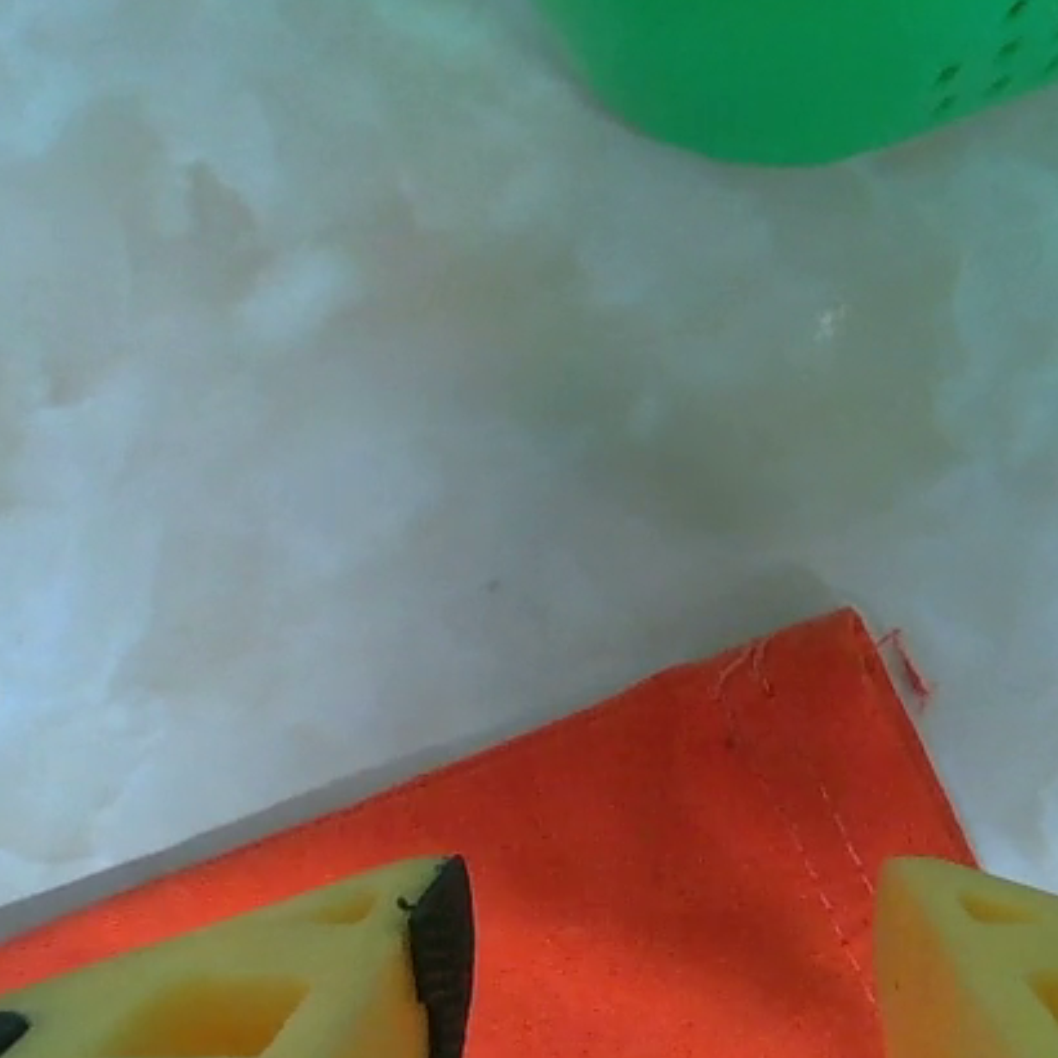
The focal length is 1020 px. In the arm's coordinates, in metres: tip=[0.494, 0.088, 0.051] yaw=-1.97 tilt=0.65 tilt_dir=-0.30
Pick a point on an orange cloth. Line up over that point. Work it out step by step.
Orange cloth: at (674, 850)
Where the gripper would land: (690, 857)
Gap right in the image ≈ -0.001 m
Gap up in the image ≈ 0.001 m
Image right, in the arm's axes = (cos(yaw), sin(yaw)) = (cos(-1.97), sin(-1.97)) = (-0.389, -0.921)
Image up, in the arm's axes = (-sin(yaw), cos(yaw)) = (0.921, -0.389)
Move = gap right × image right + gap up × image up = -0.001 × (-0.389, -0.921) + 0.001 × (0.921, -0.389) = (0.001, 0.001) m
Target = tip + move = (0.494, 0.088) + (0.001, 0.001) = (0.495, 0.089) m
Length of the move = √(0.001² + 0.001²) = 0.001 m
Lined up before moving (within 0.02 m)? 0.001 < 0.02, so yes
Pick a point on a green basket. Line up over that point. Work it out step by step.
Green basket: at (765, 29)
Where the gripper would land: (690, 857)
Gap right in the image ≈ 0.010 m
Gap up in the image ≈ 0.081 m
Image right, in the arm's axes = (cos(yaw), sin(yaw)) = (cos(-1.97), sin(-1.97)) = (-0.389, -0.921)
Image up, in the arm's axes = (-sin(yaw), cos(yaw)) = (0.921, -0.389)
Move = gap right × image right + gap up × image up = 0.010 × (-0.389, -0.921) + 0.081 × (0.921, -0.389) = (0.071, -0.041) m
Target = tip + move = (0.494, 0.088) + (0.071, -0.041) = (0.565, 0.047) m
Length of the move = √(0.071² + (-0.041)²) = 0.082 m
Lined up before moving (within 0.02 m)? 0.082 ≥ 0.02, so no
